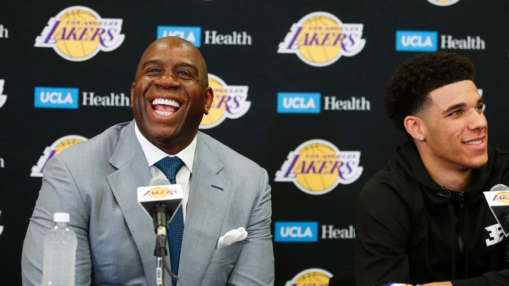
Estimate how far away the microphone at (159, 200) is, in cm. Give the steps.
Edge pixels: (143, 186), (168, 226)
Actual span across the view ≈ 9.6 cm
Span in pixels = √((168 - 143)² + (226 - 186)²) = 47 px
Focal length ≈ 2150 px
Depth = focal length × actual span / span in pixels = 2150 × 9.6 / 47 = 439.1 cm
